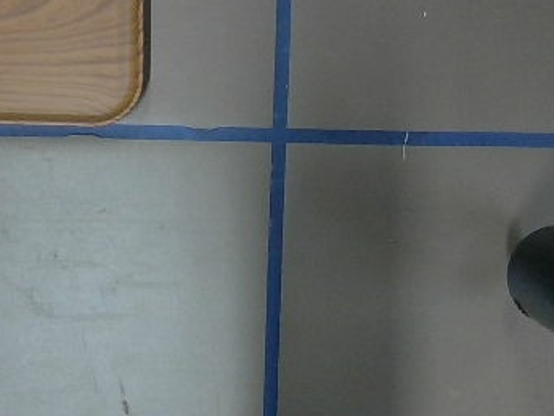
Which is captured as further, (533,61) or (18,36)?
(533,61)

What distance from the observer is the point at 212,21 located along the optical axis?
494mm

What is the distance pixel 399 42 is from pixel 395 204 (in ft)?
0.362

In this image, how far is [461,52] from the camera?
512 mm

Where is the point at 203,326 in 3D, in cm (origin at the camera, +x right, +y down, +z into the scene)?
(-5.2, 8.3, 51.9)

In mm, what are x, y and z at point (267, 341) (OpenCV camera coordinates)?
(-7, 94, 524)

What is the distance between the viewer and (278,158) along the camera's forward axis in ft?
1.670

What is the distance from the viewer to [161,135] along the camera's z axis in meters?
0.500

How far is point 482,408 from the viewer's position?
1.786 feet

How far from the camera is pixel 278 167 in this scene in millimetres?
510

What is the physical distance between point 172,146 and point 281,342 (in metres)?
0.157

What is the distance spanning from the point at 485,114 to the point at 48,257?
1.035 ft

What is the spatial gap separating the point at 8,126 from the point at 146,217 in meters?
0.112

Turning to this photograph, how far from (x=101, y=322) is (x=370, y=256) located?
19.3 cm

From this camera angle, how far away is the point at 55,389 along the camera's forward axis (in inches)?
20.30

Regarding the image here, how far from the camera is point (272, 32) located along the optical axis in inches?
19.63

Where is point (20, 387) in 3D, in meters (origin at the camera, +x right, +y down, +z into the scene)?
(-0.181, 0.127, 0.513)

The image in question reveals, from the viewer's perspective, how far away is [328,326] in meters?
0.527

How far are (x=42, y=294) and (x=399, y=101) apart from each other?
27.9 cm
